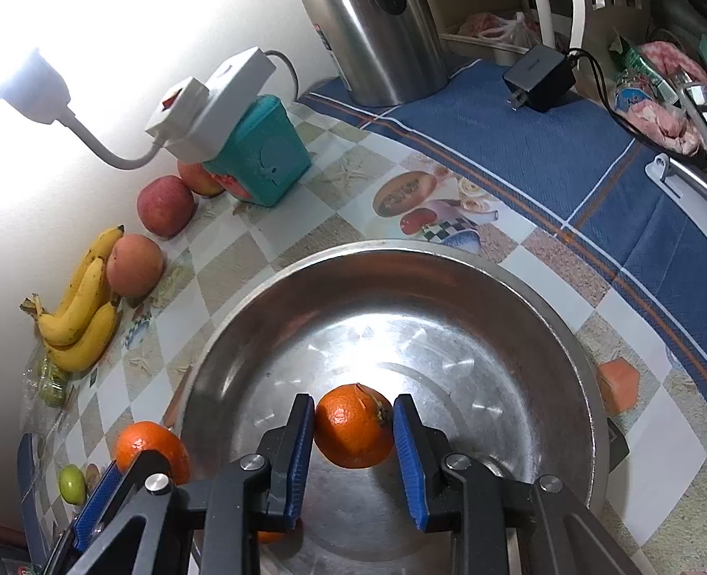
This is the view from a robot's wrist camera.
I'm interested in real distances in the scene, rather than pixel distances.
**Report the point-to-point distance between the point at x=585, y=118 and the point at x=351, y=91. Roughly is fine.**
~26 cm

**Which is closer to the camera if you compare the point at x=436, y=384 and the point at x=309, y=117?**
The point at x=436, y=384

**How far away does the point at x=497, y=409 sit from the point where this was shot? Roughly is fine.**
~14 cm

**need distance the point at x=497, y=409 to the point at x=486, y=83
Roughly is fine.**
~34 cm

**between the point at x=585, y=118 and the point at x=486, y=83 which is further from camera**
The point at x=486, y=83

**From the camera, how far is the point at x=351, y=91? Roughly is fine.**
~33 cm

**From this vantage point, how far off is the point at x=274, y=560? Roughly is fine.**
~13 cm

